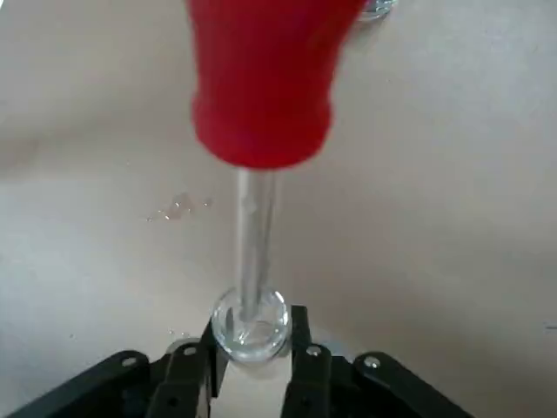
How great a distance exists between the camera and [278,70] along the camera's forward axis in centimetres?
7.2

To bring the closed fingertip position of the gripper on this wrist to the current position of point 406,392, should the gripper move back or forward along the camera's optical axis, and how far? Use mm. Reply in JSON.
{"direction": "back", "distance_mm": 68}

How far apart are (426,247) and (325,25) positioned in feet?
0.901

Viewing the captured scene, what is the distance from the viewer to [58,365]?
341mm

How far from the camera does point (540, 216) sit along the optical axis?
11.45 inches

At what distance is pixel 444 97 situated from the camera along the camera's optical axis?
311mm

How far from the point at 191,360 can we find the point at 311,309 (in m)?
0.220

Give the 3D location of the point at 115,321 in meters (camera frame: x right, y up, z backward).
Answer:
(-0.165, -0.108, -0.336)

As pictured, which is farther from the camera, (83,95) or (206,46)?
(83,95)

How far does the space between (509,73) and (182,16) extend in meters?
0.327

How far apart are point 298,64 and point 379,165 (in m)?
0.258

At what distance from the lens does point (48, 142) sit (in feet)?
1.195

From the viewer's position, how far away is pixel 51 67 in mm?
371

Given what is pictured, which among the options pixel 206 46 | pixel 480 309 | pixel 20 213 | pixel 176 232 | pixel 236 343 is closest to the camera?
pixel 206 46

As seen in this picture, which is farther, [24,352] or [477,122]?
[24,352]

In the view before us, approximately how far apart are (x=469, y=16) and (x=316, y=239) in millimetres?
253

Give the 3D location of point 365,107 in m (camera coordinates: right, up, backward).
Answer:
(0.081, 0.101, -0.320)

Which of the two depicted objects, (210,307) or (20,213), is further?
(20,213)

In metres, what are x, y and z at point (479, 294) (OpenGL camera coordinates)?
(0.174, -0.071, -0.293)

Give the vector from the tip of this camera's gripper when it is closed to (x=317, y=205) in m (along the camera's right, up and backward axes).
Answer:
(0.043, 0.058, -0.162)

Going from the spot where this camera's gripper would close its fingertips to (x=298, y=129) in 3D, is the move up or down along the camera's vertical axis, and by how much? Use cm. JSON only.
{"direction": "up", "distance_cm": 7.1}

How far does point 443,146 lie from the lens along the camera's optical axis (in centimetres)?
30.7

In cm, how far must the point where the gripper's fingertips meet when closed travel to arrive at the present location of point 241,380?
19.1

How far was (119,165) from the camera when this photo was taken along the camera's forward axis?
0.350 m

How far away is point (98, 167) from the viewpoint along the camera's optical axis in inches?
13.90

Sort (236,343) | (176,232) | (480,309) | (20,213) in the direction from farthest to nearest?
1. (20,213)
2. (176,232)
3. (480,309)
4. (236,343)

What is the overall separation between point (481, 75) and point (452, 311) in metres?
0.216
